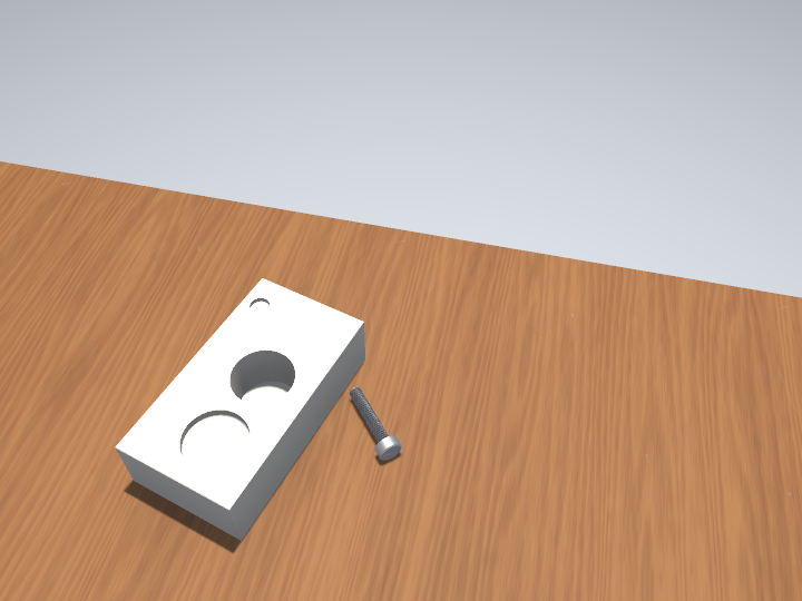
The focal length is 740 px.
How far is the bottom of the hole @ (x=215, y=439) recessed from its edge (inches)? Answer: ~0.2 inches
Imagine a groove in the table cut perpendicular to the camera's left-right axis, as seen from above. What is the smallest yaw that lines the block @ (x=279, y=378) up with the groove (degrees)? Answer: ~27 deg
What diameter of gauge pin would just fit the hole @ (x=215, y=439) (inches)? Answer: ~1.5 inches
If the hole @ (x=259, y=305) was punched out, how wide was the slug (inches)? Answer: ~0.5 inches
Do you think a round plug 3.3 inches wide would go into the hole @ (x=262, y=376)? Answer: no
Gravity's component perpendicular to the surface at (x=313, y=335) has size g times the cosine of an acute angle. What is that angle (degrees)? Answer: ~0 deg
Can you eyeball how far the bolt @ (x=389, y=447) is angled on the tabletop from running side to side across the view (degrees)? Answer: ~61 deg
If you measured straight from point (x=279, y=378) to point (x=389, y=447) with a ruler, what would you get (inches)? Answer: ~3.4 inches
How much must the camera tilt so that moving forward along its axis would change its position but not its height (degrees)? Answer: ~50 deg
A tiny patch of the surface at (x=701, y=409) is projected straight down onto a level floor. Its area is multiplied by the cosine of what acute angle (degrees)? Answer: ~0 deg
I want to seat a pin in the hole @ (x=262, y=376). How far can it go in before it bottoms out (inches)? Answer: ~1.3 inches
